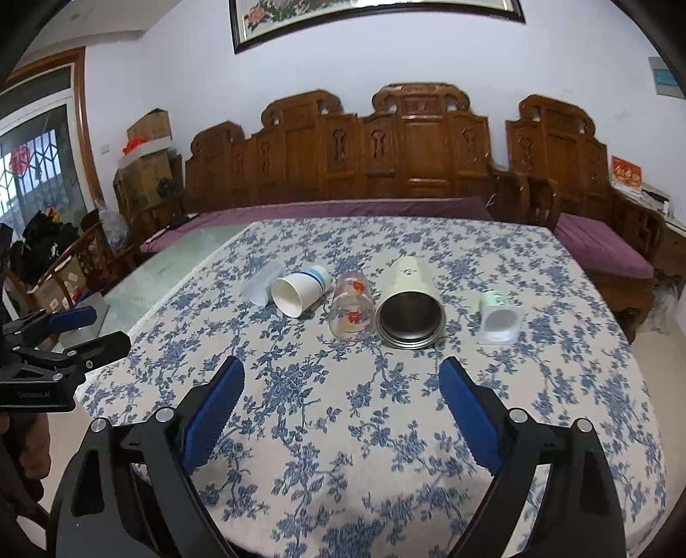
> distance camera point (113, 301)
Roughly 23.3 inches from the viewpoint.
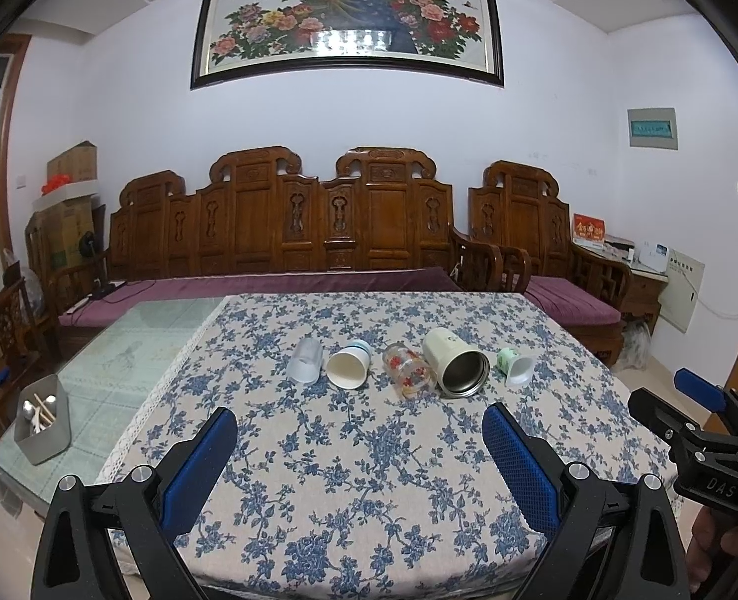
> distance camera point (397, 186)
Roughly 60.3 inches from the viewpoint.
